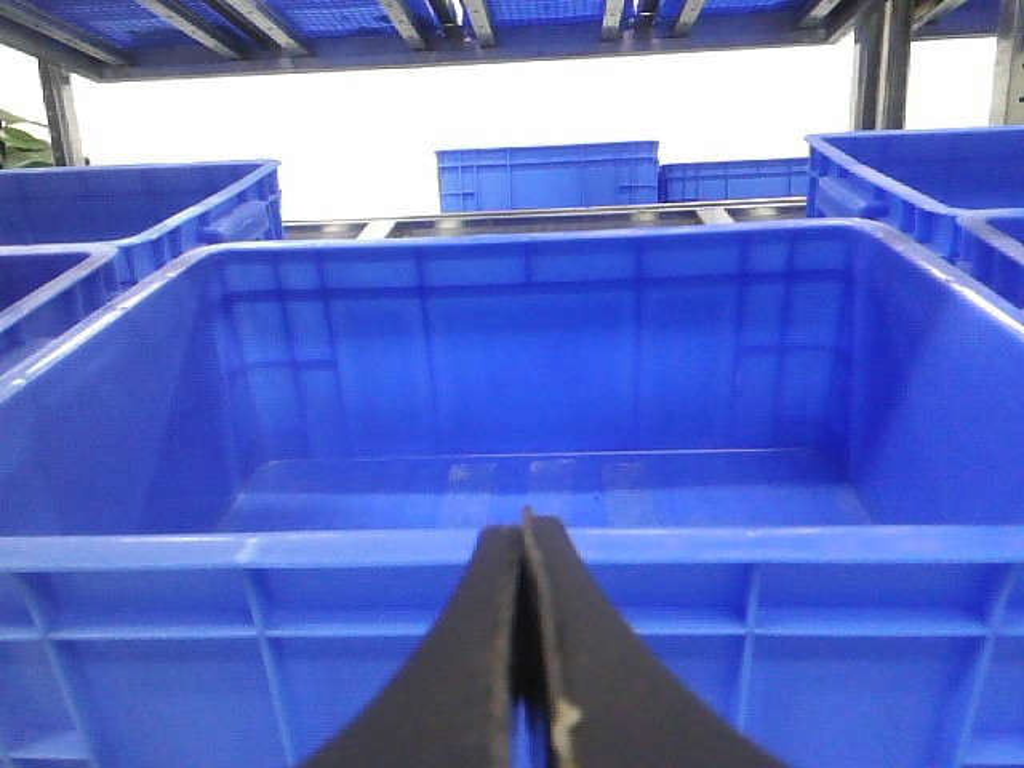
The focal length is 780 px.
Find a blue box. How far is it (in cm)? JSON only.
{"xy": [738, 180], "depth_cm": 168.0}
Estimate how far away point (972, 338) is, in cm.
35.1
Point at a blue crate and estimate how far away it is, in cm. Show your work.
Location: (573, 175)
Edges: (438, 181), (657, 172)
Apparent size = sqrt((657 - 438)^2 + (181 - 172)^2) = 219 px
Actual size ≈ 40.3 cm
Distance = focal length * actual size / apparent size = 780 * 40.3 / 219 = 143.5 cm
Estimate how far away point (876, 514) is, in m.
0.455
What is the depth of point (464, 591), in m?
0.092
